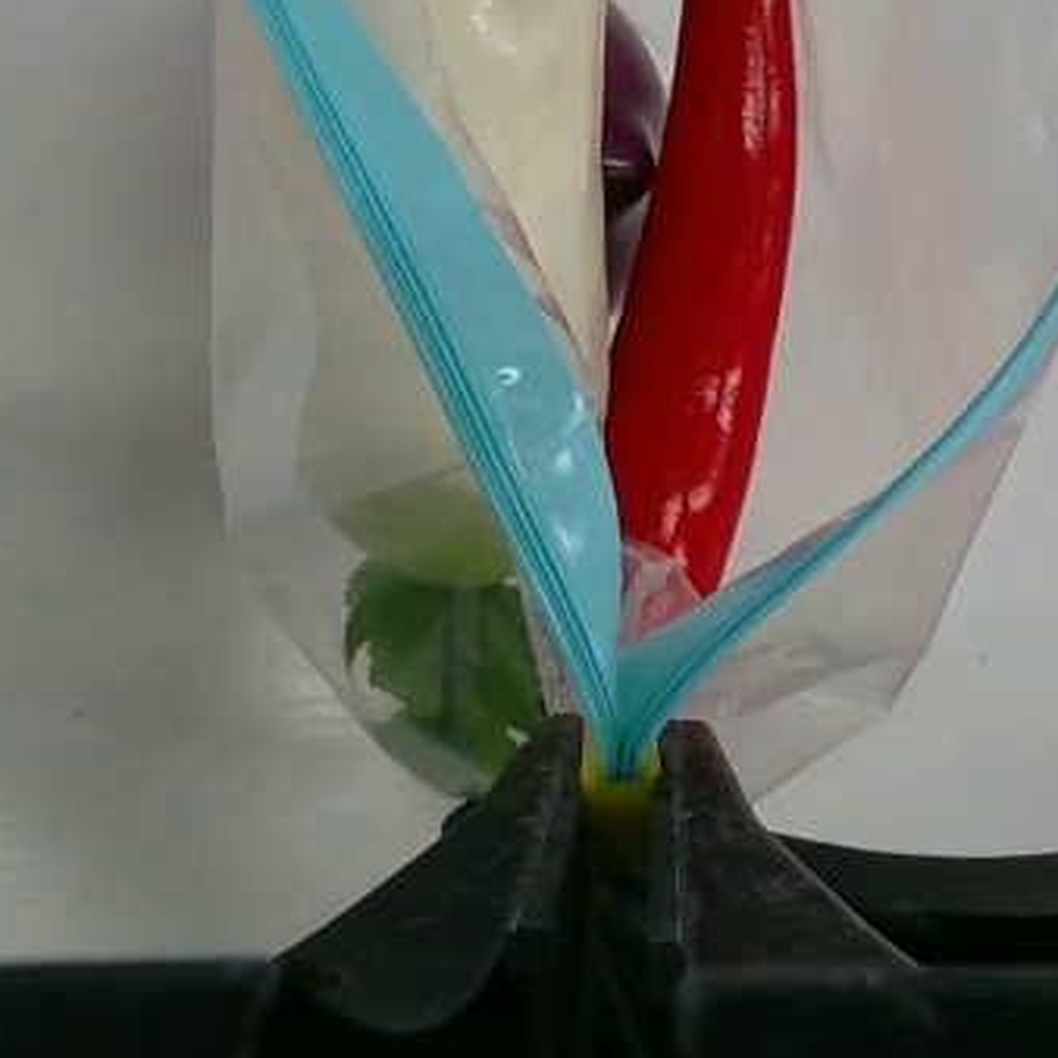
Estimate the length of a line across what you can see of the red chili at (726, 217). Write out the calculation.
Actual size ≈ 2.4 cm
Edges: (653, 206), (789, 228)
Size in the image = √((789 - 653)² + (228 - 206)²) = 138 px
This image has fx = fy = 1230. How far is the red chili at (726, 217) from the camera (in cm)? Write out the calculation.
Depth = focal length × actual size / size in the image = 1230 × 2.4 / 138 = 21.4 cm
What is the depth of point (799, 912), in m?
0.087
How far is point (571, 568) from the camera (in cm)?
13.6
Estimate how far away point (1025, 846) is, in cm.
51.4
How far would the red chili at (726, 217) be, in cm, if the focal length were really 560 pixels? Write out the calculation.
Depth = focal length × actual size / size in the image = 560 × 2.4 / 138 = 9.7 cm
